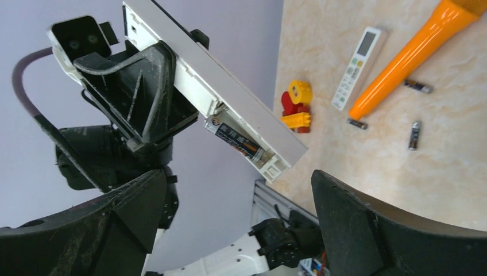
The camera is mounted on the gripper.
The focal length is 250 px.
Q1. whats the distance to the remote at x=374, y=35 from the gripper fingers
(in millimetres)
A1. About 394 millimetres.

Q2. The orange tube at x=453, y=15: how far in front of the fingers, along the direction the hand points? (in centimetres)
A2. Around 21.7 centimetres to go.

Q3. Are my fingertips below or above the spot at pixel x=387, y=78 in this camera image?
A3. The fingertips appear below the spot at pixel x=387, y=78 in the camera image.

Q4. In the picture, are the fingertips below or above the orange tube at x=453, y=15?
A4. In the picture, the fingertips are below the orange tube at x=453, y=15.

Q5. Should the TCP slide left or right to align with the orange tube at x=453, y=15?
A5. For the orange tube at x=453, y=15, it's right.

